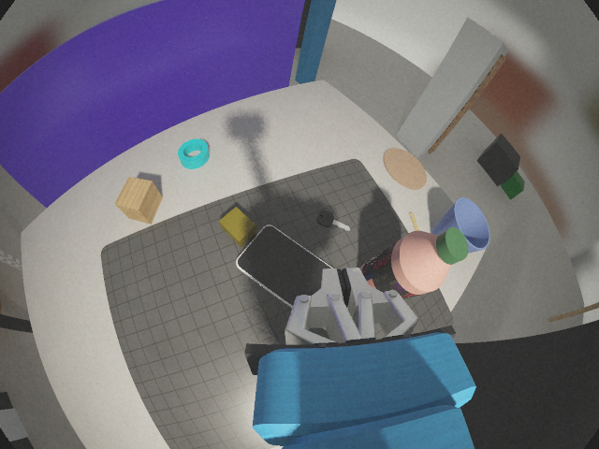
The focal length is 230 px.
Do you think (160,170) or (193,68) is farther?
(193,68)

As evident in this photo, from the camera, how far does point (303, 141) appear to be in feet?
1.268

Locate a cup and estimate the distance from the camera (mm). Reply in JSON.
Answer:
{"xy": [467, 223], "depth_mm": 321}

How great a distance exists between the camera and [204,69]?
1.387ft

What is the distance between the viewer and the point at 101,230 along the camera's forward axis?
255 millimetres

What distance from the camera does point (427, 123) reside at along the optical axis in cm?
156.2

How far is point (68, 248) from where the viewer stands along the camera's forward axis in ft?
0.748

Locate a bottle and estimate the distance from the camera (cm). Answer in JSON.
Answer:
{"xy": [416, 262], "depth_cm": 18.2}

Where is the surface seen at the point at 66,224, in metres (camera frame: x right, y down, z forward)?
(-0.403, 0.001, 0.241)

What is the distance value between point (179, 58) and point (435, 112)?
6.016ft

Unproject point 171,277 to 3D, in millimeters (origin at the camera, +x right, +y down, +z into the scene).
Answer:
(-164, 68, 253)

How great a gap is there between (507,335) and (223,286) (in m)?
2.379

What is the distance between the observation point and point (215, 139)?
35.8 cm

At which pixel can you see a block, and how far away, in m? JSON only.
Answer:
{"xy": [238, 226], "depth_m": 0.272}

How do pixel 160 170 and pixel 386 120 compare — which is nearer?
pixel 160 170

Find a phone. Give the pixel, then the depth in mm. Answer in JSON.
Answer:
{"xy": [282, 266], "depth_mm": 277}

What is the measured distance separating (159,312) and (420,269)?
0.975 feet

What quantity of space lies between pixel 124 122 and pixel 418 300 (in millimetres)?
701

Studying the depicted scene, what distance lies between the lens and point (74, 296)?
0.667 feet

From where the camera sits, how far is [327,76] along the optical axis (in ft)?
7.311

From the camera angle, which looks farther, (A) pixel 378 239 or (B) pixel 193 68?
(B) pixel 193 68

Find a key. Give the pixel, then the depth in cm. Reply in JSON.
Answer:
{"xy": [329, 220], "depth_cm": 32.2}
